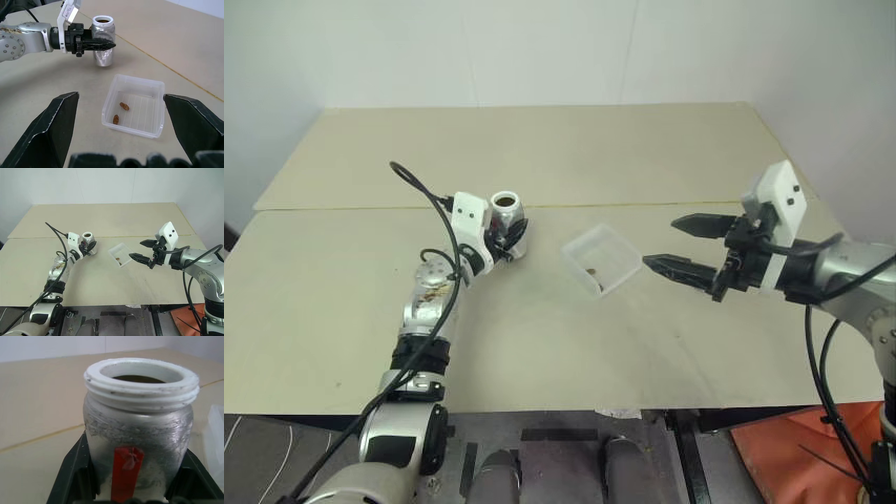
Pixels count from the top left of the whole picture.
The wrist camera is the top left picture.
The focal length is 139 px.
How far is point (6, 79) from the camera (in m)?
0.334
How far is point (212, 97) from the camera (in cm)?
29.2
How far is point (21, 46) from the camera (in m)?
0.272
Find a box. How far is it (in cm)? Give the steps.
Position in the image: (135, 106)
Endpoints: (130, 133), (139, 78)
Span in pixels = sqrt((139 - 130)^2 + (133 - 78)^2) = 56 px
Physical span ≈ 10.9 cm
Distance = focal length * physical span / span in pixels = 139 * 10.9 / 56 = 27.1 cm
